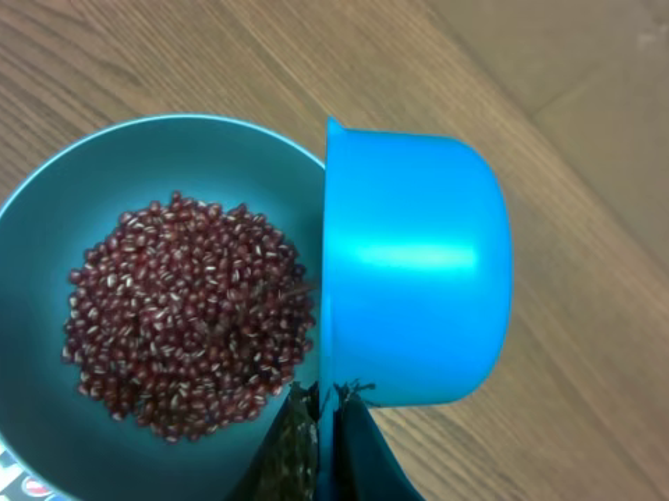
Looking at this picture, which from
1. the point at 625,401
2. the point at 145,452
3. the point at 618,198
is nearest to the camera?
the point at 145,452

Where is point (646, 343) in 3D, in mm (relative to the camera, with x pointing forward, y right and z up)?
(396, 275, -82)

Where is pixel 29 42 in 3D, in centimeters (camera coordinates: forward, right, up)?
(28.5, -19.5, 13.3)

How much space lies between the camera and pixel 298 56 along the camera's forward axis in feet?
1.15

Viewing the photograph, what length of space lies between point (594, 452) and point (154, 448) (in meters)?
0.33

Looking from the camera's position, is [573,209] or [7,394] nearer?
[7,394]

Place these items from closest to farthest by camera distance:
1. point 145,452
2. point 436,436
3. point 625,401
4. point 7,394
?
1. point 7,394
2. point 145,452
3. point 436,436
4. point 625,401

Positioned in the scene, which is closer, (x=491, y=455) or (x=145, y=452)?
(x=145, y=452)

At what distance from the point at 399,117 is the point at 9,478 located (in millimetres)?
338

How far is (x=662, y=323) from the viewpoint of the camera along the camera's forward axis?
1.338ft

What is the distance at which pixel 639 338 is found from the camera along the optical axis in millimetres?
394

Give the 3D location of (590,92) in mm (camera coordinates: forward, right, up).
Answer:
(366, 209, 129)

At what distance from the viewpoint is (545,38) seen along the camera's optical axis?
36.2cm

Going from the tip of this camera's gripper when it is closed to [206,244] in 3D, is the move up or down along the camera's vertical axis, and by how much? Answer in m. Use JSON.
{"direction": "up", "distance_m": 0.038}

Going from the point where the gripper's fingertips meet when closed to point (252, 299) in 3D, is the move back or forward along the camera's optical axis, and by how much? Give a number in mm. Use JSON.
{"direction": "forward", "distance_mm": 143}

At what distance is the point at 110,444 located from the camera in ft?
0.66

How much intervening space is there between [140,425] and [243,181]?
132 millimetres

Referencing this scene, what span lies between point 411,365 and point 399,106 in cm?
30.8

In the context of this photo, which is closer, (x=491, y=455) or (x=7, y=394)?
(x=7, y=394)

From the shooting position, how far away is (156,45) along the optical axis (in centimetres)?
31.3

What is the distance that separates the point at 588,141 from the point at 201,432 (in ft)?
1.26

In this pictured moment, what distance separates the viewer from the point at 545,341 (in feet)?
1.19

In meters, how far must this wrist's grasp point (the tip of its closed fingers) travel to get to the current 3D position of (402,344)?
0.02

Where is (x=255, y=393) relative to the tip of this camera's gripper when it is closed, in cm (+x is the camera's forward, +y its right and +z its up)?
(14.1, -4.1, -4.0)

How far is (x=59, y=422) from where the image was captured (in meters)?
0.19

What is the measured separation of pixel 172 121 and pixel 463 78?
291 millimetres

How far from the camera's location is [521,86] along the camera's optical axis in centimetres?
40.2
